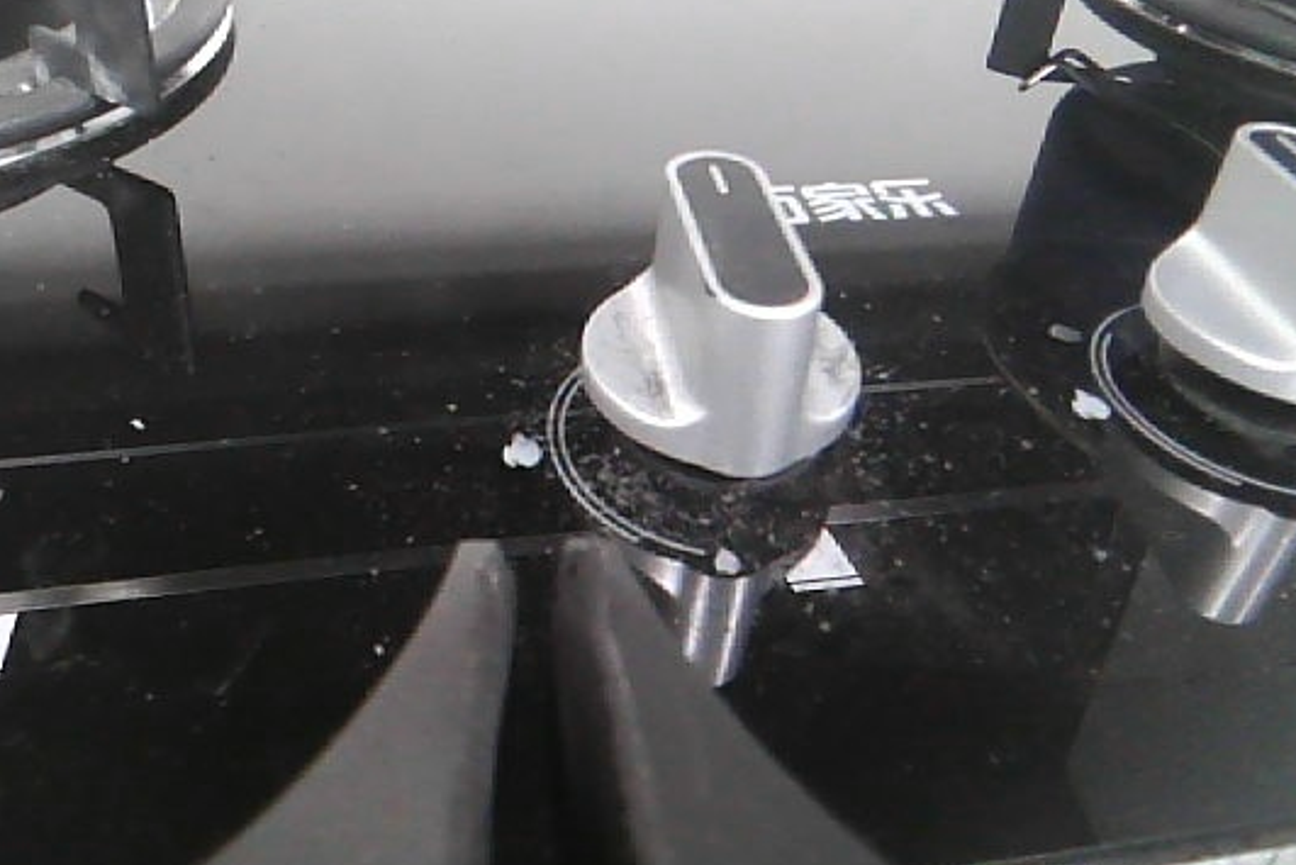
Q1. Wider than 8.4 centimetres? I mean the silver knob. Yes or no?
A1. no

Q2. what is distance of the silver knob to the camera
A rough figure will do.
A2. about 16 centimetres

